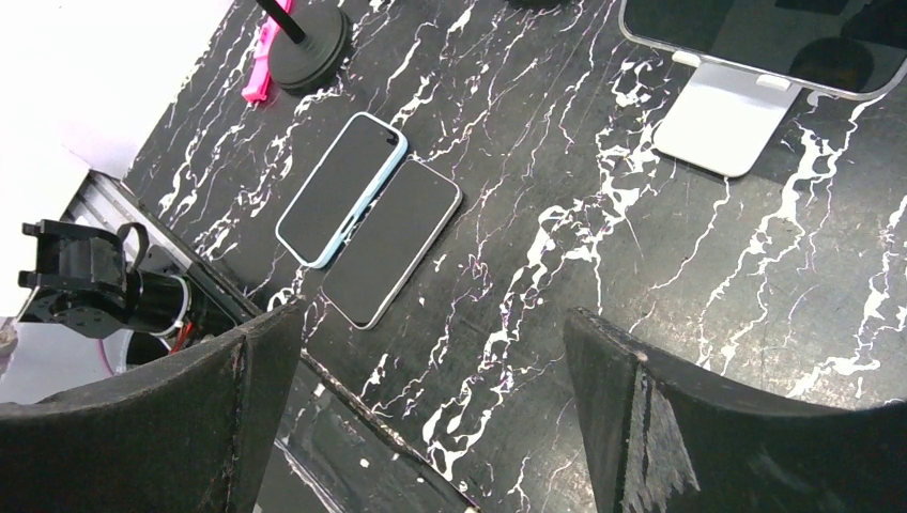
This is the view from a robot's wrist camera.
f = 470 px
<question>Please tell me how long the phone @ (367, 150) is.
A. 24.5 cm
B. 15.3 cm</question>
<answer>B</answer>
